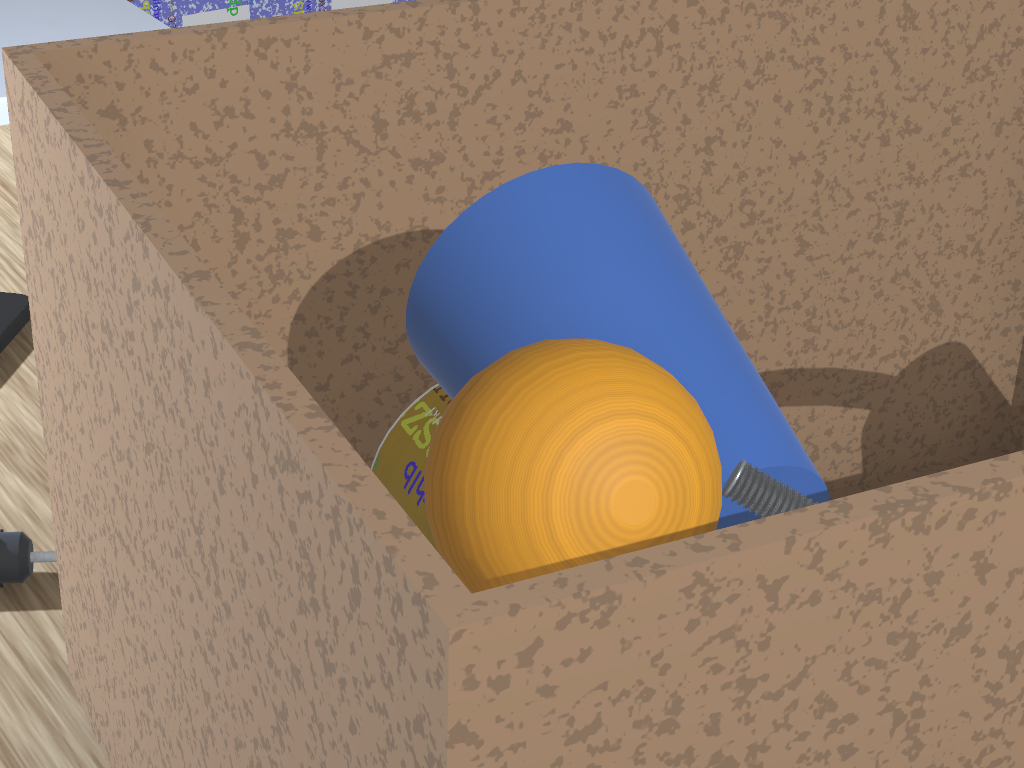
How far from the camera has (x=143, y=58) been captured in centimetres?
52.4

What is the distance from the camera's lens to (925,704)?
337 mm

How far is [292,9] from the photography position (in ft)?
12.38

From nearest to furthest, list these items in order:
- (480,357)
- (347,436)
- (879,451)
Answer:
(480,357), (347,436), (879,451)

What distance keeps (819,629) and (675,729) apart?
0.100ft

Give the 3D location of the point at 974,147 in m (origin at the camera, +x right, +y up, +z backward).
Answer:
(0.173, 0.088, -0.684)

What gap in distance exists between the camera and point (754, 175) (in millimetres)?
643

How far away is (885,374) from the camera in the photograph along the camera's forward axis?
0.72 metres

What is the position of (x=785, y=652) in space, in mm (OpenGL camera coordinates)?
(47, -46, -313)

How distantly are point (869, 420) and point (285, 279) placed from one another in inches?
10.36

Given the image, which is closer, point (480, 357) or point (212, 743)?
point (212, 743)

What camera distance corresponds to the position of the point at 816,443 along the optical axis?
71.6cm

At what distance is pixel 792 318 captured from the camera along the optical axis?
0.68 metres

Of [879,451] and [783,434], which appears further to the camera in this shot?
[879,451]

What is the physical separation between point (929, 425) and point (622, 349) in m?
0.36

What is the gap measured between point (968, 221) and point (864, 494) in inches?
16.16

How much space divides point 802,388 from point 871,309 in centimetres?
4.0

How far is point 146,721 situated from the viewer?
50.7 centimetres

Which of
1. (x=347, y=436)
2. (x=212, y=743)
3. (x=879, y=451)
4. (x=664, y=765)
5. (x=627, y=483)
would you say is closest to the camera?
(x=664, y=765)

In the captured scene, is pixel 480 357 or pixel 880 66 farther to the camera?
pixel 880 66

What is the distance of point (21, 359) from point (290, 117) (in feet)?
1.02

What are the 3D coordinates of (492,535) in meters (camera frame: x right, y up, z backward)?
(-0.004, -0.032, -0.389)

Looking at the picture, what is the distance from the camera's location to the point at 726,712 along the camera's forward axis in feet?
1.03
